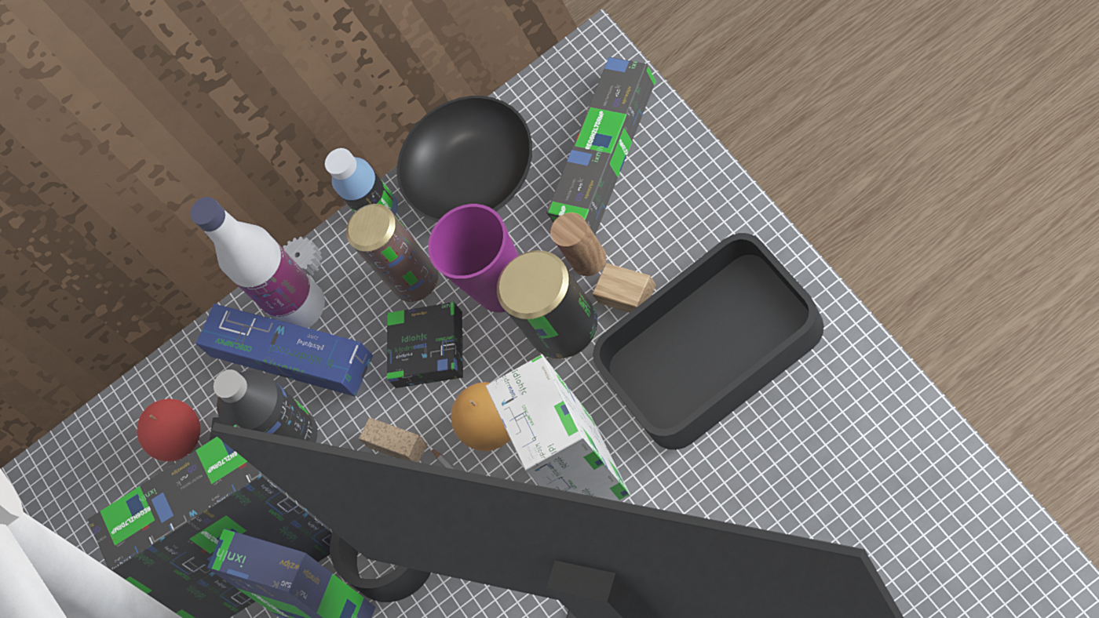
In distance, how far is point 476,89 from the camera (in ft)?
9.200

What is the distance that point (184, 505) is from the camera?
6.642ft

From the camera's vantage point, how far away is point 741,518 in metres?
2.070

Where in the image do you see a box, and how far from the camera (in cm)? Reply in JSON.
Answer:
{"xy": [285, 579], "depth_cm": 199.4}

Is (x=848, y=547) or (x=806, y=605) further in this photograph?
(x=806, y=605)

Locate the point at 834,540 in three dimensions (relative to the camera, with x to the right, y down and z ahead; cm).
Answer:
(26.7, 21.8, 203.2)

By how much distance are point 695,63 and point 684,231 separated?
3.362 ft

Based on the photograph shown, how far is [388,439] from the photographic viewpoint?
86.35 inches

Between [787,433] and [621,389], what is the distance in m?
0.168

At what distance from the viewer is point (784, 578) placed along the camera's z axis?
5.391ft

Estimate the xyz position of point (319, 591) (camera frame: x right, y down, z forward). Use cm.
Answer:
(-21.7, 26.7, 204.0)

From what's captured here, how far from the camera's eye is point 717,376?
2.136m

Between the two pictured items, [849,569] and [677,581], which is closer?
[849,569]

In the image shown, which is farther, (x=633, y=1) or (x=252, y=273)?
(x=633, y=1)

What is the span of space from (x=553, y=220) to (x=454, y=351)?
6.81 inches

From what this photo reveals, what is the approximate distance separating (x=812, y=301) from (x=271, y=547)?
0.569 m

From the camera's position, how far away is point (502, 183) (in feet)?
7.565

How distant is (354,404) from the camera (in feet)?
7.397
